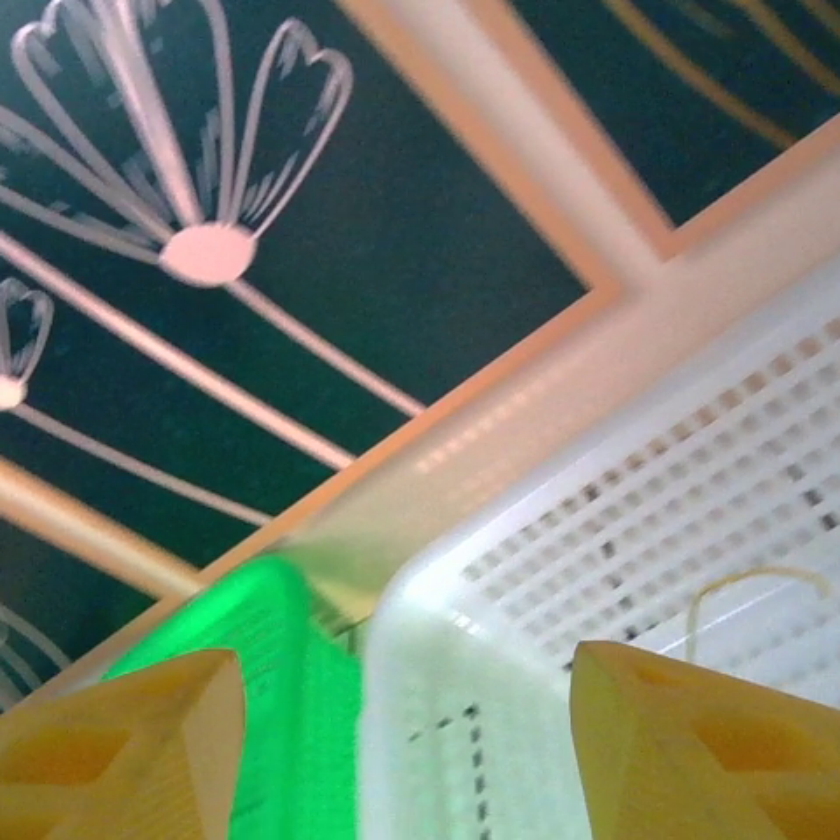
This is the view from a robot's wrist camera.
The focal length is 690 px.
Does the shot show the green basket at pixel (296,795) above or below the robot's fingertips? The green basket at pixel (296,795) appears below the robot's fingertips in the shot.
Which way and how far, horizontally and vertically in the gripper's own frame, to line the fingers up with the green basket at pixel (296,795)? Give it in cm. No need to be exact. Shift 4 cm left and 21 cm down.
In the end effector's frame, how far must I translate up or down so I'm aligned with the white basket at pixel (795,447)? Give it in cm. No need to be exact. It's 5 cm down in the gripper's frame.
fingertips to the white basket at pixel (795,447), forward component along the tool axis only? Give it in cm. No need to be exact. Close to 17 cm.
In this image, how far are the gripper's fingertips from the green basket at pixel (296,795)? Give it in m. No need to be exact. Distance is 0.25 m.
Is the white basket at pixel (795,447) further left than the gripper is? No.
